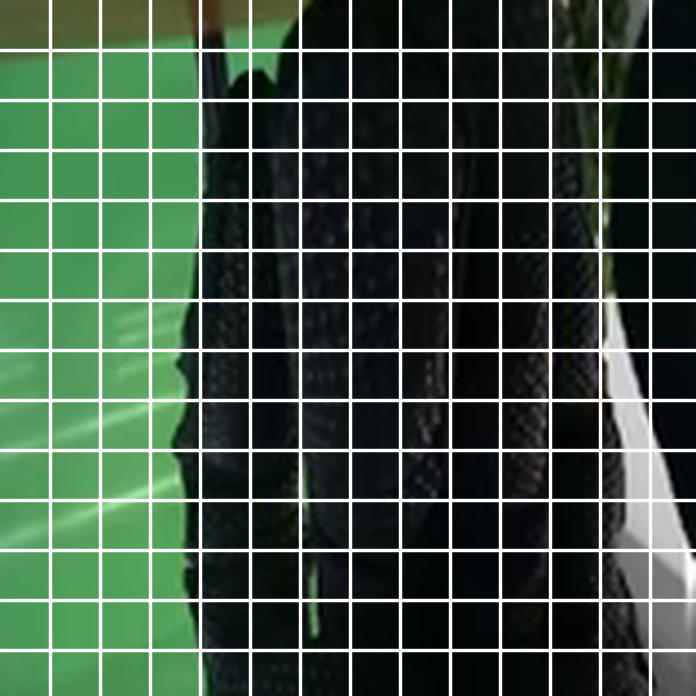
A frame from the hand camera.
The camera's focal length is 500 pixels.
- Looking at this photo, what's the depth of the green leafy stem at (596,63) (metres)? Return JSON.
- {"value_m": 2.52}
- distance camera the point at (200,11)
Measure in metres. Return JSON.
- {"value_m": 0.34}
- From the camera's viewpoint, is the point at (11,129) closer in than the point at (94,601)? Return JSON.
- {"value": true}
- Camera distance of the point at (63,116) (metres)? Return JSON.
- {"value_m": 1.12}
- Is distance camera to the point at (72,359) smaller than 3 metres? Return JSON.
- {"value": true}
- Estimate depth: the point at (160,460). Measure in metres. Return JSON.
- {"value_m": 1.27}
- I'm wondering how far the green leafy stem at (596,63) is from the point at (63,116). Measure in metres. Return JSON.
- {"value_m": 2.44}
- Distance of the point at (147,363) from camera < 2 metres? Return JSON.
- {"value": true}
